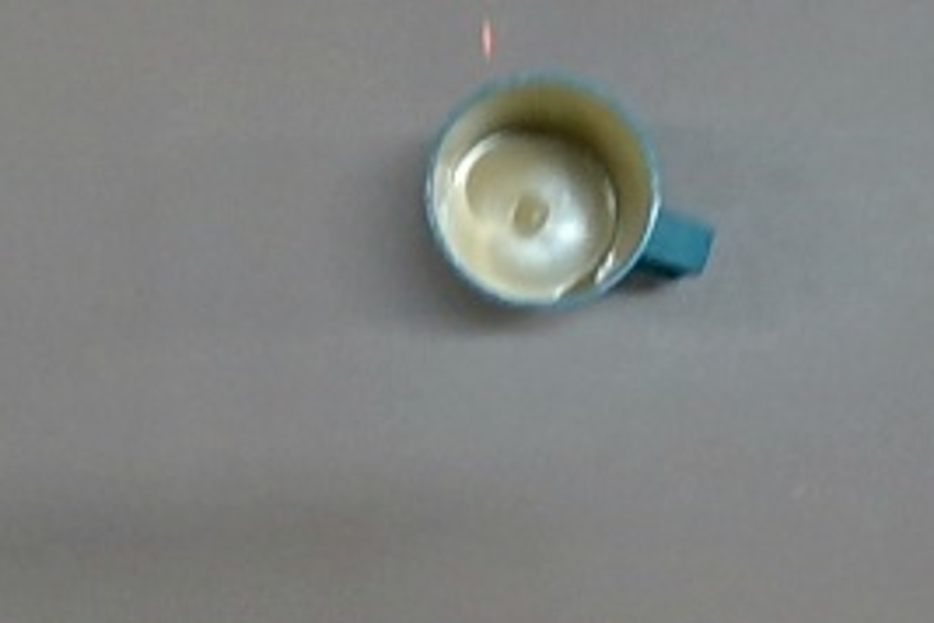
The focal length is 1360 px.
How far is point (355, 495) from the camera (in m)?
0.576
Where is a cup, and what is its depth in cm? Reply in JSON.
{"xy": [547, 215], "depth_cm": 56.0}
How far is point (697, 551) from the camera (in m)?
0.579
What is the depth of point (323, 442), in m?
0.575
